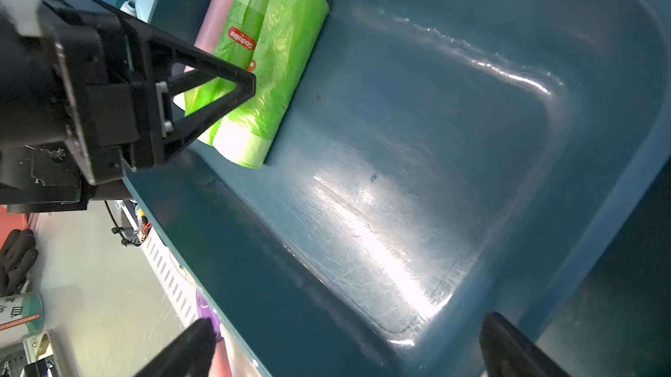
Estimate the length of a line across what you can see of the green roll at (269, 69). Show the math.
Physical size ≈ 3.9 cm
Opposite edges: (253, 63), (298, 81)
Apparent size = sqrt((298 - 253)^2 + (81 - 63)^2) = 48 px
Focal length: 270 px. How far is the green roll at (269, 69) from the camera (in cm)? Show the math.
Distance from the camera = focal length * physical size / apparent size = 270 * 3.9 / 48 = 21.9 cm
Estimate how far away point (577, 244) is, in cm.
10.1
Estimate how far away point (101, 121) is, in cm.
12.2
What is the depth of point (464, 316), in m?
0.175
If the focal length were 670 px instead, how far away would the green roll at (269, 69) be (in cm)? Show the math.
Distance from the camera = focal length * physical size / apparent size = 670 * 3.9 / 48 = 54.4 cm
